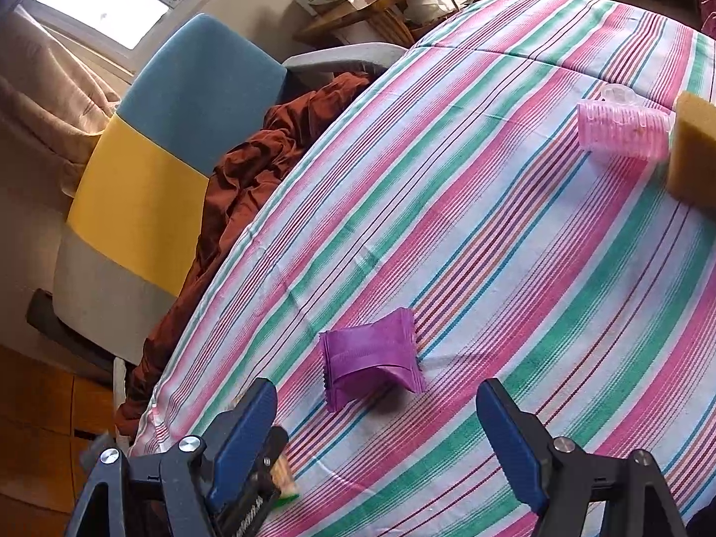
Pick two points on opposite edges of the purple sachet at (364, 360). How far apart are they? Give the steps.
True size ≈ 5.9 cm
Edge pixels: (323, 371), (417, 348)
Size in pixels = √((417 − 323)² + (371 − 348)²) = 97 px
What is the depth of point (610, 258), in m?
0.132
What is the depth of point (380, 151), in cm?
26.8
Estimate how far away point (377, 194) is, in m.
0.251
